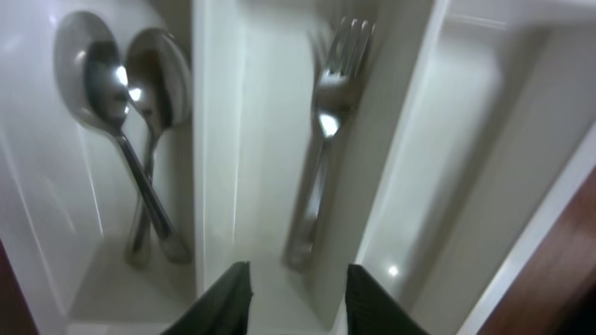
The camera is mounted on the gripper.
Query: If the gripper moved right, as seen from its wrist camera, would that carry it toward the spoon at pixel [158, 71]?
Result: No
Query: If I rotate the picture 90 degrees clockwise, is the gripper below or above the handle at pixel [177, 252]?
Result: Below
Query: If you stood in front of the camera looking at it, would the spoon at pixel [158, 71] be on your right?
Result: Yes
